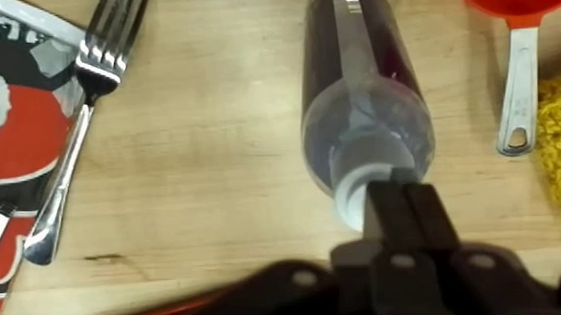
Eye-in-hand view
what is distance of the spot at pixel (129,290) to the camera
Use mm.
468 mm
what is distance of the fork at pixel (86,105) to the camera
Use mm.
394 mm
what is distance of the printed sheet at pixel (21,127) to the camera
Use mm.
405 mm
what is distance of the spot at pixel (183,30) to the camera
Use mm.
378 mm
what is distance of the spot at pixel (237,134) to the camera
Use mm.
407 mm
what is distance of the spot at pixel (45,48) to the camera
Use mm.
383 mm
